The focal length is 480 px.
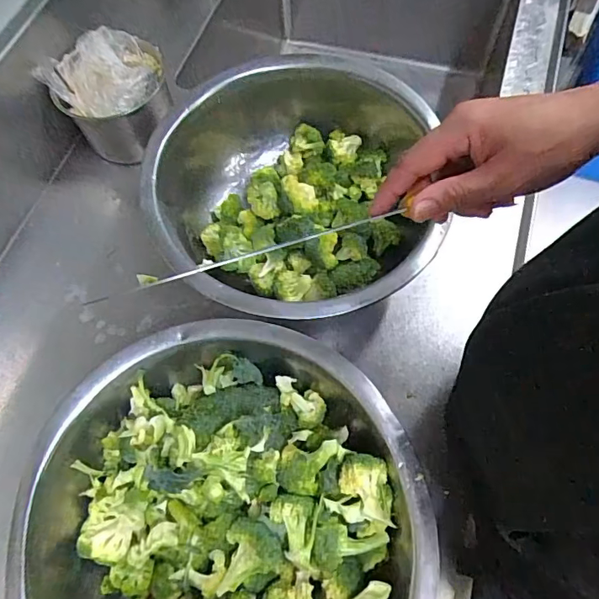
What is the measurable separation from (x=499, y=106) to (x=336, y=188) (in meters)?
0.320

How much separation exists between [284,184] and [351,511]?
0.381 m

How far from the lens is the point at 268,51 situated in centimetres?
127.1

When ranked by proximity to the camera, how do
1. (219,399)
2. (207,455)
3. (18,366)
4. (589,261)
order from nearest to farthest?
(589,261) < (207,455) < (219,399) < (18,366)

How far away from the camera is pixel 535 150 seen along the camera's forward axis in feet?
1.033

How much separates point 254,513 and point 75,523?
0.609 feet

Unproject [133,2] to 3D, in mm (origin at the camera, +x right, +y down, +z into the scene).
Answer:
(-293, -522, 848)

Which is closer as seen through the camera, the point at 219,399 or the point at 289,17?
the point at 219,399

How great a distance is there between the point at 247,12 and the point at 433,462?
1082mm

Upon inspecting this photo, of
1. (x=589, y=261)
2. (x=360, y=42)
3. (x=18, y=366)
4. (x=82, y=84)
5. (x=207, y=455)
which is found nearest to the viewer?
(x=589, y=261)

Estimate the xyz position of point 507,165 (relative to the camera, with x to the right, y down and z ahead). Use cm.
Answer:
(13.9, -8.9, 32.1)

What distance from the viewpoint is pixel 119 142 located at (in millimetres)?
698

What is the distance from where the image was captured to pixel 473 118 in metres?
0.321

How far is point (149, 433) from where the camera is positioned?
0.455m

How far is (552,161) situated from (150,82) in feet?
1.803

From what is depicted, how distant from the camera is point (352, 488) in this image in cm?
41.0

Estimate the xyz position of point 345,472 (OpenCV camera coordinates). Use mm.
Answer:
(40, 149, 415)

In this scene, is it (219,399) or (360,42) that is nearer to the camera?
(219,399)

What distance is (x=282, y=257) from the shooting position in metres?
0.589

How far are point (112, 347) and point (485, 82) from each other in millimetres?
1061

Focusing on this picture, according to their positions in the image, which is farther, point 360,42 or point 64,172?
point 360,42

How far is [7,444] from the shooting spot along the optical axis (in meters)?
0.588

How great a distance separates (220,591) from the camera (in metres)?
0.403
